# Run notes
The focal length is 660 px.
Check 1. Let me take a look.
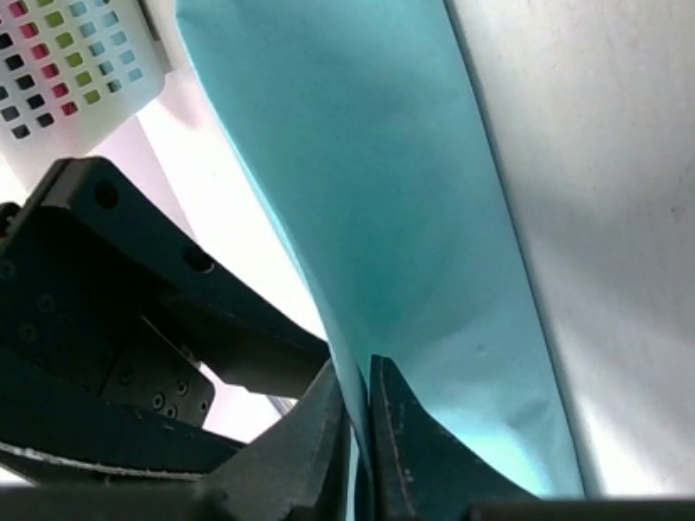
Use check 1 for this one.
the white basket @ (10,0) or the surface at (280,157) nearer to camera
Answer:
the surface at (280,157)
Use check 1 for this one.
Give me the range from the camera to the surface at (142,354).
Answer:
around 21 cm
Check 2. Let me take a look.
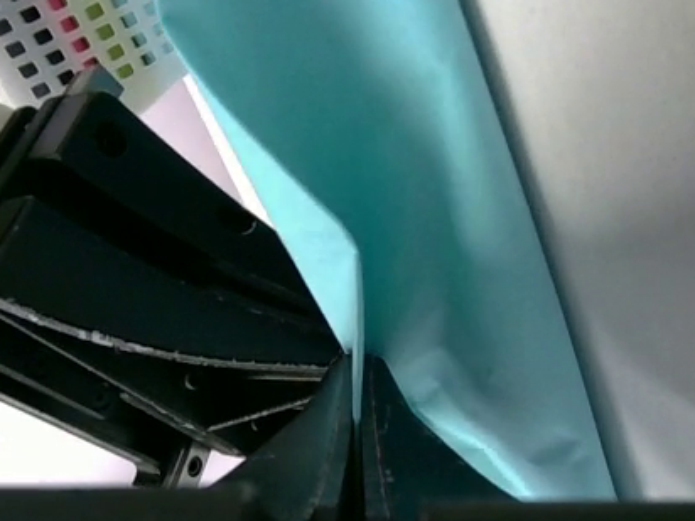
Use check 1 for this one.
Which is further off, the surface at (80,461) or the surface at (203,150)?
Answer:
the surface at (203,150)
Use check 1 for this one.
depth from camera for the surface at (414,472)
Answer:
around 8 cm
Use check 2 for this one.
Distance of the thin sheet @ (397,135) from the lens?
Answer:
around 13 cm
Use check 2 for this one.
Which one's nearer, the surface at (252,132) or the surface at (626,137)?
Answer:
the surface at (626,137)
